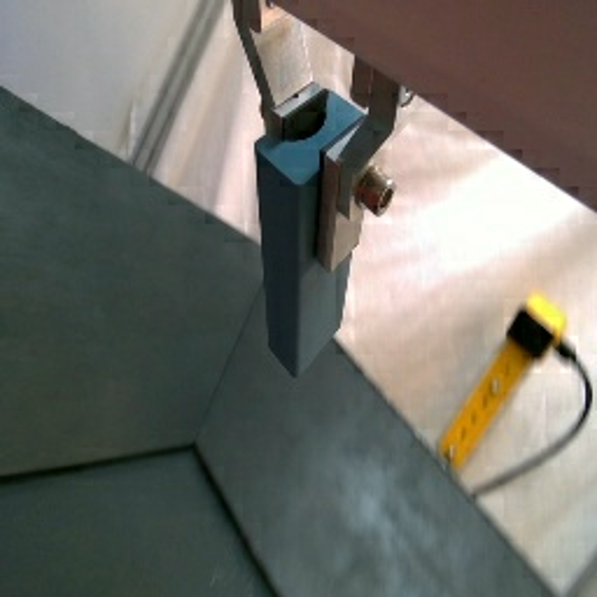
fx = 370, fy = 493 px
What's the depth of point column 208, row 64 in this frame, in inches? Around 31.4 in
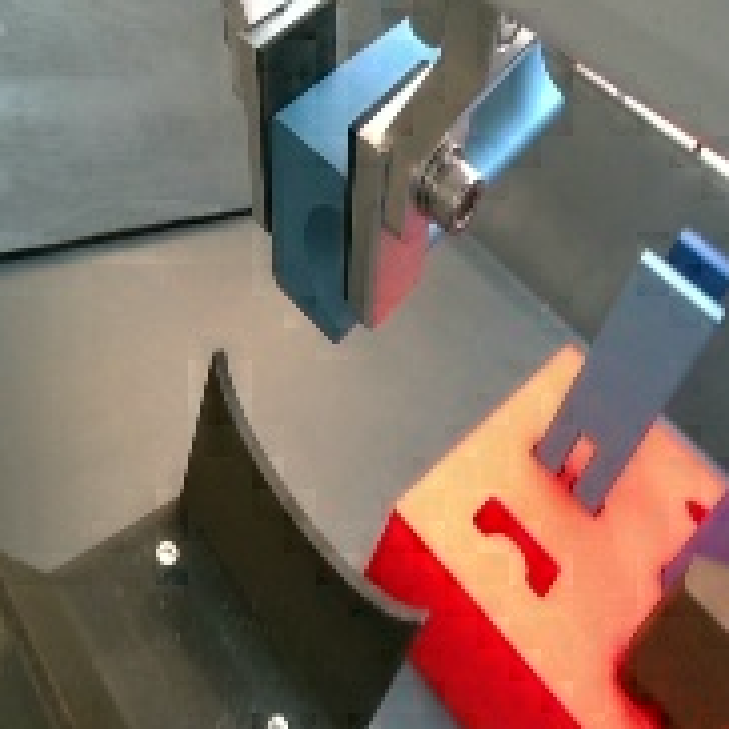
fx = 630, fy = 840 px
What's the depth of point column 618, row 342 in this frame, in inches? Around 12.7 in
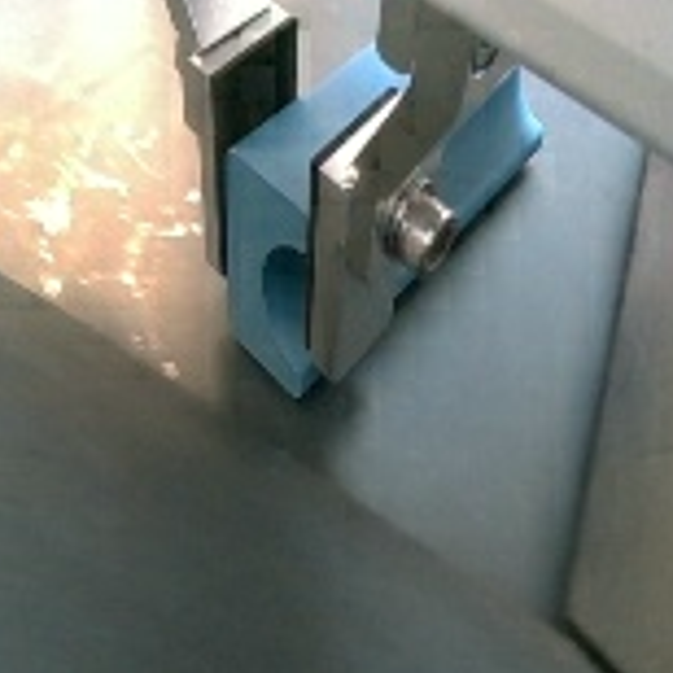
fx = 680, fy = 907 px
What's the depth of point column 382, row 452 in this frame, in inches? Around 6.0 in
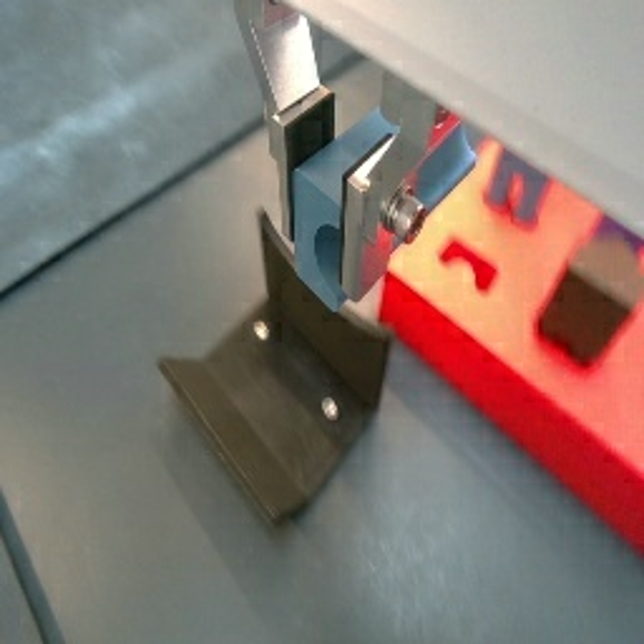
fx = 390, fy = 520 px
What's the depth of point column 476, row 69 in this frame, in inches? Around 2.7 in
